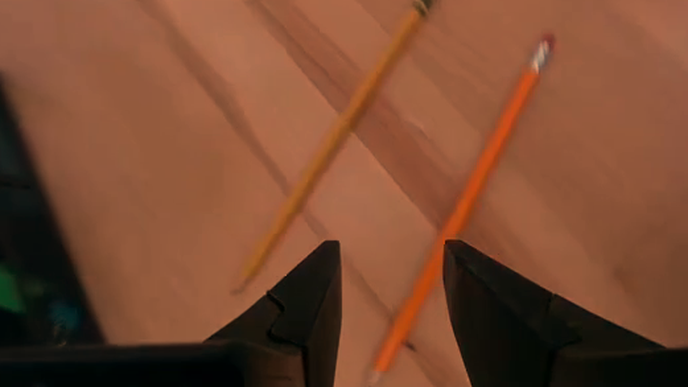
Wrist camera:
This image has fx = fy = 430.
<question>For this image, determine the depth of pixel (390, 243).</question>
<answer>It's roughly 202 millimeters from the lens.</answer>
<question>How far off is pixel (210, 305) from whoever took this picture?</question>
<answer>The camera is 212 millimeters from pixel (210, 305).</answer>
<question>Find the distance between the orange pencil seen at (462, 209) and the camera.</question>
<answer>Approximately 195 millimeters.</answer>
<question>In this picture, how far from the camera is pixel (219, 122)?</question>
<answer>Roughly 222 millimeters from the viewpoint.</answer>
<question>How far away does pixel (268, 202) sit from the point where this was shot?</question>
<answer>214 millimeters, roughly.</answer>
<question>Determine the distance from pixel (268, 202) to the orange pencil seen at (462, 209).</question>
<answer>My estimate is 94 millimeters.</answer>
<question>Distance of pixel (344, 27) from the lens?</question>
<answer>The camera is 217 millimeters from pixel (344, 27).</answer>
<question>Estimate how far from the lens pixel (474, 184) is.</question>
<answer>About 196 millimeters.</answer>
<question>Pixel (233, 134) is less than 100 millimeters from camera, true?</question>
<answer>No</answer>
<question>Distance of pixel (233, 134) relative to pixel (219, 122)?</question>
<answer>approx 10 millimeters</answer>
